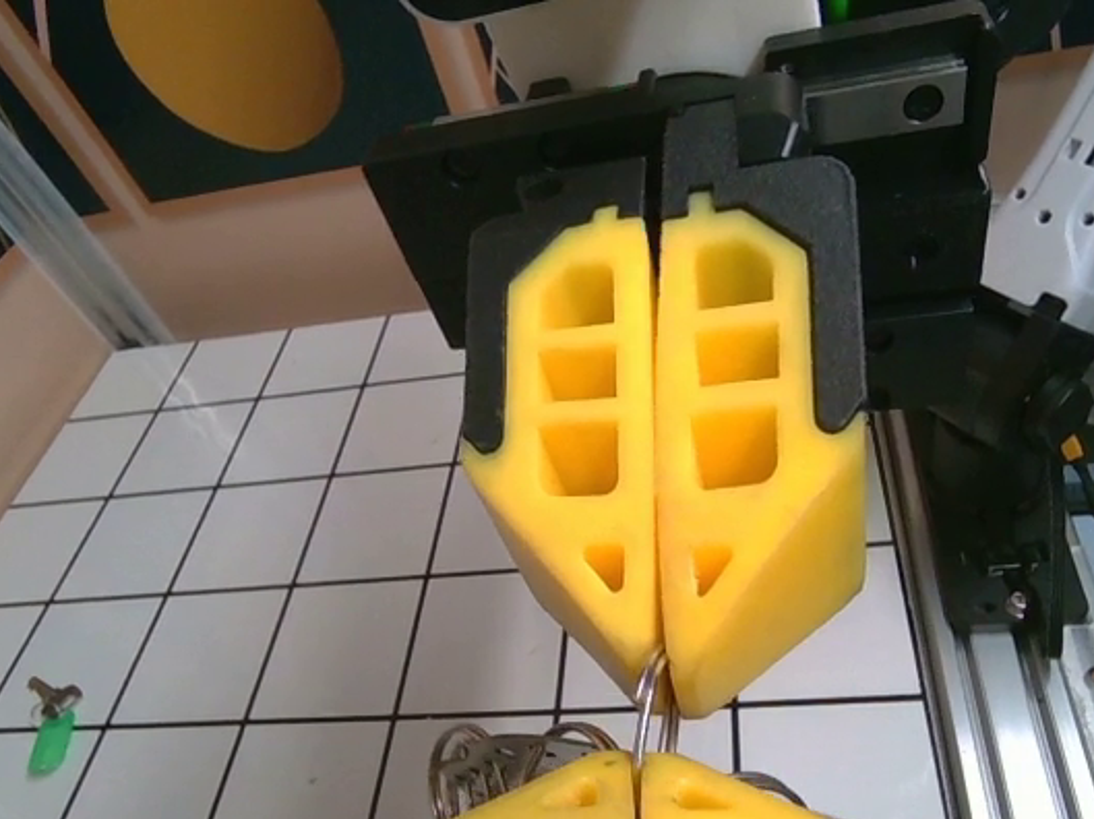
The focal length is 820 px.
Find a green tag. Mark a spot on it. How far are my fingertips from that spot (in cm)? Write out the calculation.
Where the fingertips would meet: pixel (632, 798), depth: about 9.4 cm
Green tag: pixel (56, 729), depth: about 52.2 cm
Ahead = object depth - fingertip depth = 52.2 - 9.4 = 42.8 cm
Right of the fingertips: about -36.5 cm
Down from the fingertips: about 11.3 cm
Distance = sqrt(ahead^2 + right^2 + down^2) = sqrt(42.8^2 + (-36.5)^2 + 11.3^2) = 57.4 cm
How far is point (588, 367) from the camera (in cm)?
11.1
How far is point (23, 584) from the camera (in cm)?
61.8
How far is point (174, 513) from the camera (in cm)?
63.5
